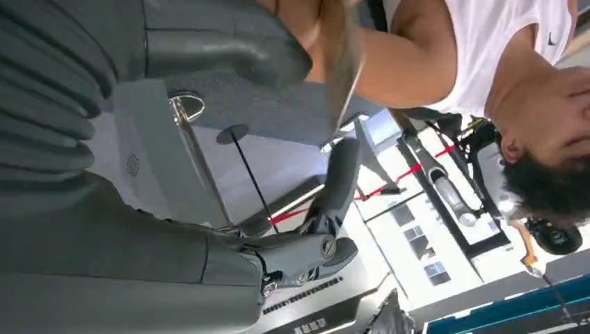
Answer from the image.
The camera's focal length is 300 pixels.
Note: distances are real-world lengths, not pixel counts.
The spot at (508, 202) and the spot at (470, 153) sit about 31 cm from each other.
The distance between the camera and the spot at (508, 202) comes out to 149 cm.
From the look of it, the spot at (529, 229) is 159 cm from the camera.
